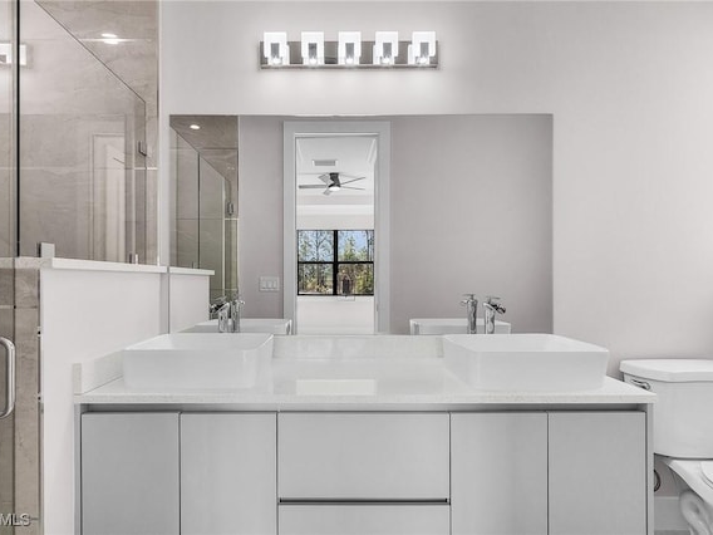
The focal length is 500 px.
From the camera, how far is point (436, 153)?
7.15ft

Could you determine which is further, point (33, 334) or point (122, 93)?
point (122, 93)

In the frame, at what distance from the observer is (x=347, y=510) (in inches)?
60.4

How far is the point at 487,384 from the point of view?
1.60 m

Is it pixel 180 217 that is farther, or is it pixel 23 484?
pixel 180 217

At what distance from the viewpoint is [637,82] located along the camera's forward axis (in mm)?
2163

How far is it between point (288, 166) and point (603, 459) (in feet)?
5.23

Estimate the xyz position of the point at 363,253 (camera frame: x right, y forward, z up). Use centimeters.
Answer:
(3, 215, 6)

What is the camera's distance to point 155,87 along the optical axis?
84.7 inches

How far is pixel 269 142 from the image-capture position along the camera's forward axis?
217cm

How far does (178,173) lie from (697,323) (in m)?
2.35

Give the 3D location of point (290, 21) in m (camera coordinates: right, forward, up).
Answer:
(-0.29, 2.17, 1.07)

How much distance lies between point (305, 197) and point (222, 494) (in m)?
1.19

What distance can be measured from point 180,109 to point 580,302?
1927 mm

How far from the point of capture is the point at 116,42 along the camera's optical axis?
84.4 inches

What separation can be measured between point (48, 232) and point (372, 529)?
1487mm

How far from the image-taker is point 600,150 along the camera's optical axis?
2.17 meters

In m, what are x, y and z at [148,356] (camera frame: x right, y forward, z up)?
(-0.66, 1.57, -0.28)

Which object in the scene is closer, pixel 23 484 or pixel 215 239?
pixel 23 484

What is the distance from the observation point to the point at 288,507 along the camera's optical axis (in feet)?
5.04

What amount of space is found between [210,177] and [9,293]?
1.02 meters
